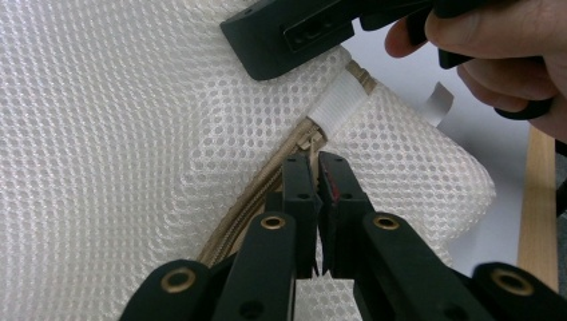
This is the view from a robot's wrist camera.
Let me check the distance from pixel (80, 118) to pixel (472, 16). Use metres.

I get 0.167 m.

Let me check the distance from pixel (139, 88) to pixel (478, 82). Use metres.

I get 0.157 m.

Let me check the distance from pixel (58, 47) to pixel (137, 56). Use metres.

I get 0.038 m.

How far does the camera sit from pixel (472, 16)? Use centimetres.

Looks like 9.2 cm.

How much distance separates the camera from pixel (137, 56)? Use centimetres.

Looks like 13.9 cm.

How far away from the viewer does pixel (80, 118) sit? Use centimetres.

About 13.9 cm from the camera.

